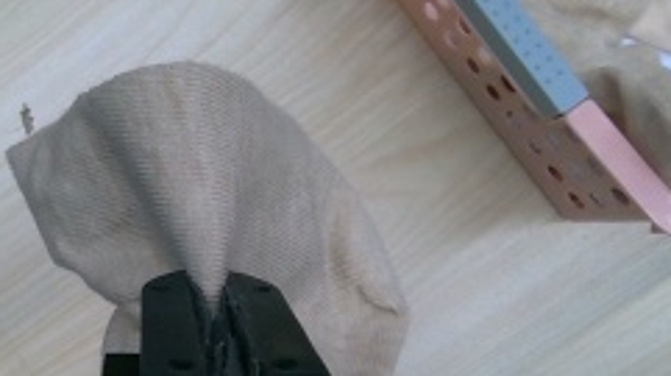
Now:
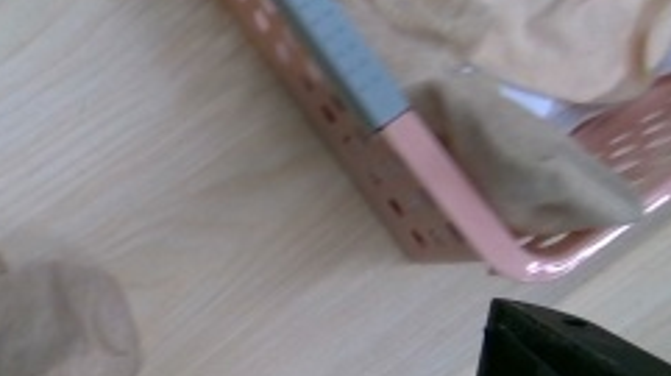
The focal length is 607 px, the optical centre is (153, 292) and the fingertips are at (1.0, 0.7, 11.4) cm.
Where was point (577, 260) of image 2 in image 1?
out of view
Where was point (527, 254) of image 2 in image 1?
out of view
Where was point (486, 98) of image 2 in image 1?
[652, 73]
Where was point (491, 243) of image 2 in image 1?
[658, 208]
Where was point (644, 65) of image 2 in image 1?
out of view
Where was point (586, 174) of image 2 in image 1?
out of view
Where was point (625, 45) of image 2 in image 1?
out of view
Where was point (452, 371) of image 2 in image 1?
[601, 316]
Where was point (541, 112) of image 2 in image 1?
out of view
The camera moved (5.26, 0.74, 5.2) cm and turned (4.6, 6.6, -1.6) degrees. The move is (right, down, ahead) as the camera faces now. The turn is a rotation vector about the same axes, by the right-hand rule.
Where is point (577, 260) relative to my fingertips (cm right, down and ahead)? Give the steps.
Match in image 1: out of view, so can't triangulate
Depth ≈ 17.5 cm
Right of the camera ≈ 12.4 cm
Down from the camera ≈ -1.0 cm
From the fingertips = (right, down, depth) − fingertips = (12.4, -1.0, 17.5) − (1.0, 0.7, 11.4) = (11.4, -1.7, 6.1) cm
Between the fingers? no
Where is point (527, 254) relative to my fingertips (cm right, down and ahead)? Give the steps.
Match in image 1: out of view, so can't triangulate
Depth ≈ 17.6 cm
Right of the camera ≈ 11.0 cm
Down from the camera ≈ -1.1 cm
From the fingertips = (right, down, depth) − fingertips = (11.0, -1.1, 17.6) − (1.0, 0.7, 11.4) = (10.0, -1.8, 6.2) cm
Between the fingers? no
